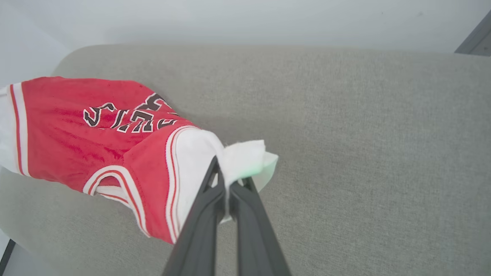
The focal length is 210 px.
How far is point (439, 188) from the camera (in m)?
0.237
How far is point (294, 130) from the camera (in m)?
0.309
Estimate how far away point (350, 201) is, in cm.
25.6
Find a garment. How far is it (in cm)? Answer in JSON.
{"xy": [91, 134], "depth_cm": 27.6}
